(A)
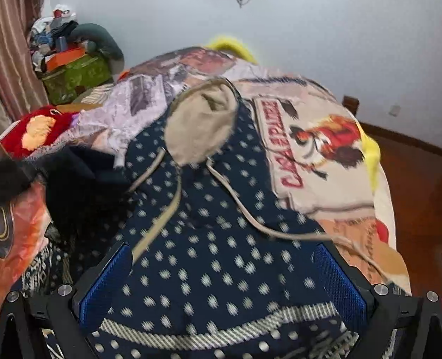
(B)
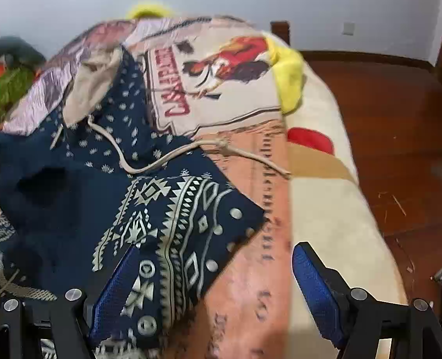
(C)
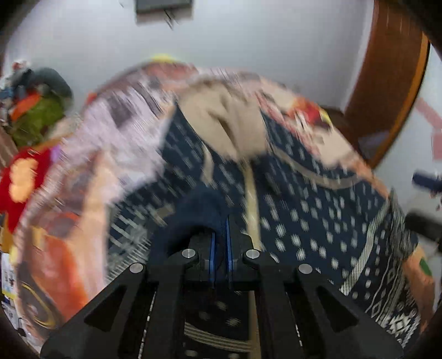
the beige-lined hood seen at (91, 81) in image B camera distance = 313 mm
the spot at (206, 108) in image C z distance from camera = 321 mm
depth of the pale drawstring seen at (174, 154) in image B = 234 mm
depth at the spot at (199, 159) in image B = 228 mm
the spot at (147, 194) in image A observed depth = 327 mm
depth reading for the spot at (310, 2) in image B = 1088 mm
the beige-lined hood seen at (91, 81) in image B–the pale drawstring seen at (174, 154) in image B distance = 217 mm
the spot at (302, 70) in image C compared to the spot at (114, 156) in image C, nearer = the spot at (114, 156) in image C
